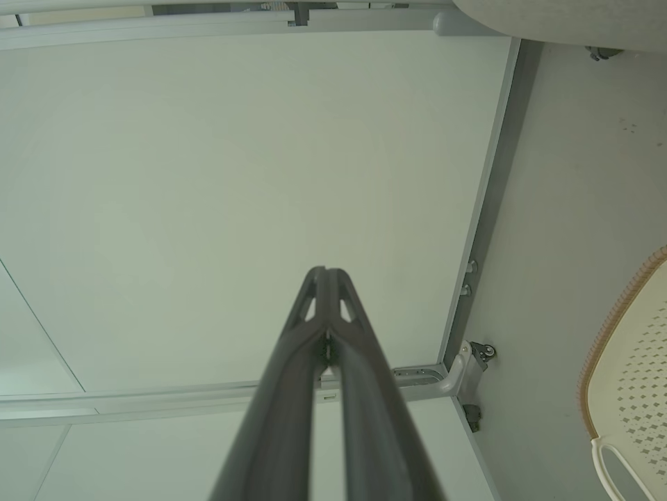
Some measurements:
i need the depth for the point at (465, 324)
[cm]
110.2 centimetres
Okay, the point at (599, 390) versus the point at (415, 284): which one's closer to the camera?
the point at (599, 390)
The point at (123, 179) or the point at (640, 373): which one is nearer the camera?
the point at (640, 373)
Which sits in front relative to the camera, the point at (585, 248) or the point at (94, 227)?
the point at (585, 248)
